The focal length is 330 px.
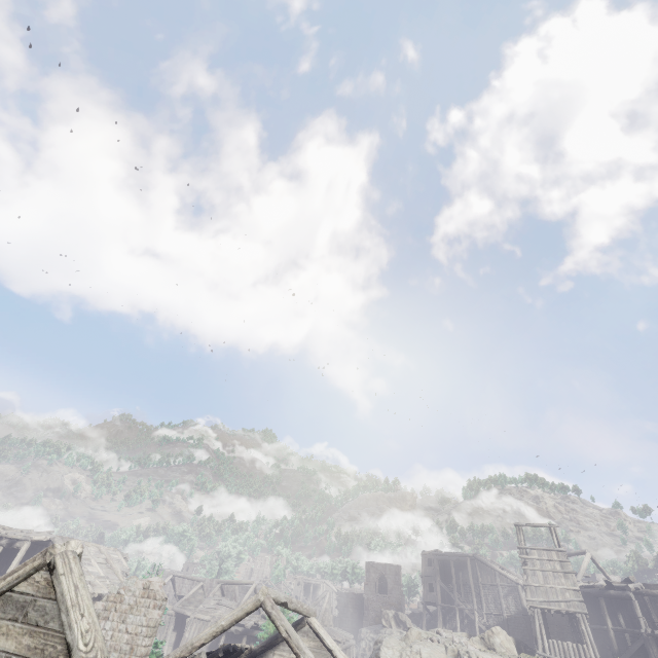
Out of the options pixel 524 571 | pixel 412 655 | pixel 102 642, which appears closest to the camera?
pixel 102 642

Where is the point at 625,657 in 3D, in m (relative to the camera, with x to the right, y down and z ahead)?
(22.30, 24.70, 24.73)

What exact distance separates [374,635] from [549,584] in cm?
2734

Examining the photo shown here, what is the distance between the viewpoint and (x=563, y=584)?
974 inches

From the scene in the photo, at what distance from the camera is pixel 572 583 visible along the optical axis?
2461cm

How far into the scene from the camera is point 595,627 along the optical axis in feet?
87.9

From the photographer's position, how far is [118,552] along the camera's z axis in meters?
32.3

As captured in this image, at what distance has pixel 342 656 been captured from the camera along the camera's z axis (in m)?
14.3

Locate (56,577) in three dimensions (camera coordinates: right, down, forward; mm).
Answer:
(-4842, 4404, 5836)

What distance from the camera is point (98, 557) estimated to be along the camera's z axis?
29.0 m

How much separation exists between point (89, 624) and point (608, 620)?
38449 millimetres

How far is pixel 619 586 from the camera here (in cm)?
2731

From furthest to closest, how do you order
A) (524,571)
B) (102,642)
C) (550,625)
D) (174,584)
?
(174,584), (550,625), (524,571), (102,642)

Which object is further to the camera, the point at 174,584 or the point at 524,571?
the point at 174,584

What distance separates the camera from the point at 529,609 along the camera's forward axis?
24.7m

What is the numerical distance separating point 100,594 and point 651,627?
43143 mm

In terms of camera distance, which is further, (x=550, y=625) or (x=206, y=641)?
(x=550, y=625)

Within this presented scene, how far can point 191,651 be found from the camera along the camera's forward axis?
1216 centimetres

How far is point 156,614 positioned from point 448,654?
18.6m

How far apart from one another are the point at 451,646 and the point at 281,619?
17.8 metres

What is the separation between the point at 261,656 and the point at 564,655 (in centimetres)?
2176

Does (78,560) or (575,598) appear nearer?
(78,560)

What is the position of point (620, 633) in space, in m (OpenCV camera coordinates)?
(23.93, 25.03, 27.02)
